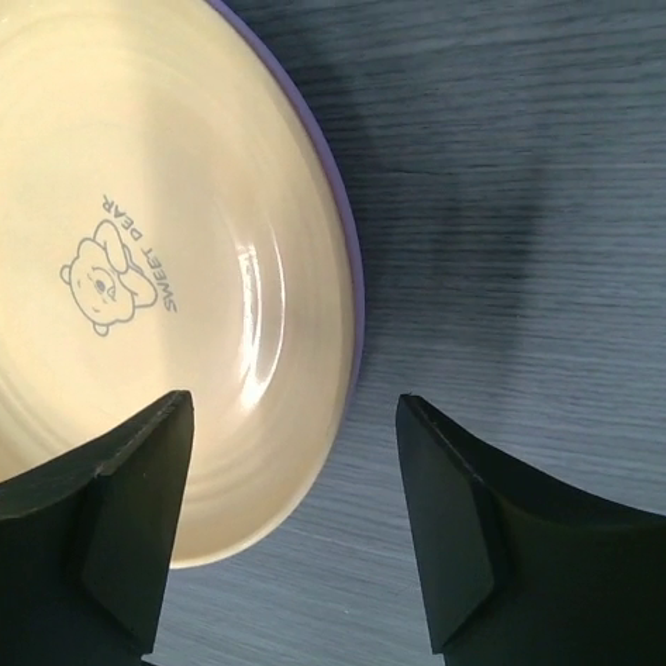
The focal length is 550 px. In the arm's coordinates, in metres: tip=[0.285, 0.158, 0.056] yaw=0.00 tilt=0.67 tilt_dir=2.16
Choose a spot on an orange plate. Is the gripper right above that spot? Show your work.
Orange plate: pixel (104, 269)
Going straight down, the gripper lands at: (307, 388)
Error right in the picture ≈ -0.084 m
Error up in the picture ≈ 0.024 m
Picture right, in the arm's axes = (cos(yaw), sin(yaw)) = (cos(0.00), sin(0.00)) = (1.000, 0.000)
Picture up, in the arm's axes = (-sin(yaw), cos(yaw)) = (0.000, 1.000)
Move = error right × picture right + error up × picture up = -0.084 × (1.000, 0.000) + 0.024 × (0.000, 1.000) = (-0.084, 0.024) m
Target = tip + move = (0.285, 0.158) + (-0.084, 0.024) = (0.201, 0.182) m
Length of the move = √((-0.084)² + 0.024²) = 0.087 m
Lined up (within 0.02 m)? 0.087 ≥ 0.02, so no
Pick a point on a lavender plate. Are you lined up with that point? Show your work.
Lavender plate: pixel (352, 282)
Going straight down, the gripper lands at: (307, 388)
Error right in the picture ≈ 0.014 m
Error up in the picture ≈ 0.034 m
Picture right, in the arm's axes = (cos(yaw), sin(yaw)) = (cos(0.00), sin(0.00)) = (1.000, 0.000)
Picture up, in the arm's axes = (-sin(yaw), cos(yaw)) = (0.000, 1.000)
Move = error right × picture right + error up × picture up = 0.014 × (1.000, 0.000) + 0.034 × (0.000, 1.000) = (0.014, 0.034) m
Target = tip + move = (0.285, 0.158) + (0.014, 0.034) = (0.299, 0.192) m
Length of the move = √(0.014² + 0.034²) = 0.037 m
Lined up (within 0.02 m)? 0.037 ≥ 0.02, so no
